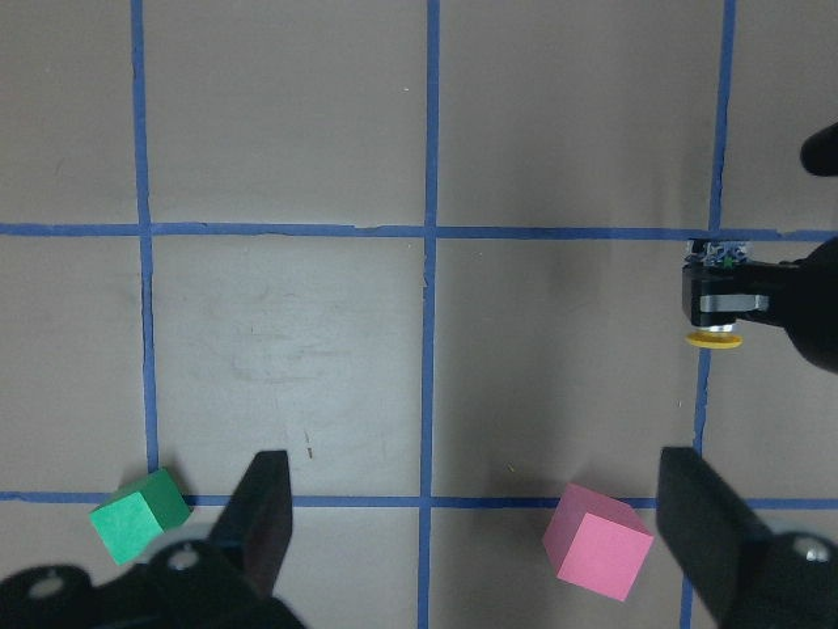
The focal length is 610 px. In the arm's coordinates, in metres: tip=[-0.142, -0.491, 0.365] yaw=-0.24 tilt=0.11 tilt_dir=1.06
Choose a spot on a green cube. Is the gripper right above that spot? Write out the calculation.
Green cube: pixel (147, 507)
Spot straight below the gripper: (440, 316)
Offset right in the picture: about -0.235 m
Offset up in the picture: about -0.143 m
Picture right, in the arm's axes = (cos(yaw), sin(yaw)) = (cos(-0.24), sin(-0.24)) = (0.971, -0.238)
Picture up, in the arm's axes = (-sin(yaw), cos(yaw)) = (0.238, 0.971)
Move = offset right * picture right + offset up * picture up = -0.235 * (0.971, -0.238) + (-0.143) * (0.238, 0.971) = (-0.262, -0.083) m
New position = tip + move = (-0.142, -0.491) + (-0.262, -0.083) = (-0.404, -0.574) m
Length of the move = sqrt((-0.262)^2 + (-0.083)^2) = 0.275 m
Lined up (within 0.02 m)? 0.275 >= 0.02, so no
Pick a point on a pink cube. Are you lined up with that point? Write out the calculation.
Pink cube: pixel (597, 543)
Spot straight below the gripper: (440, 316)
Offset right in the picture: about 0.119 m
Offset up in the picture: about -0.175 m
Picture right, in the arm's axes = (cos(yaw), sin(yaw)) = (cos(-0.24), sin(-0.24)) = (0.971, -0.238)
Picture up, in the arm's axes = (-sin(yaw), cos(yaw)) = (0.238, 0.971)
Move = offset right * picture right + offset up * picture up = 0.119 * (0.971, -0.238) + (-0.175) * (0.238, 0.971) = (0.074, -0.198) m
New position = tip + move = (-0.142, -0.491) + (0.074, -0.198) = (-0.068, -0.689) m
Length of the move = sqrt(0.074^2 + (-0.198)^2) = 0.211 m
Lined up (within 0.02 m)? 0.211 >= 0.02, so no
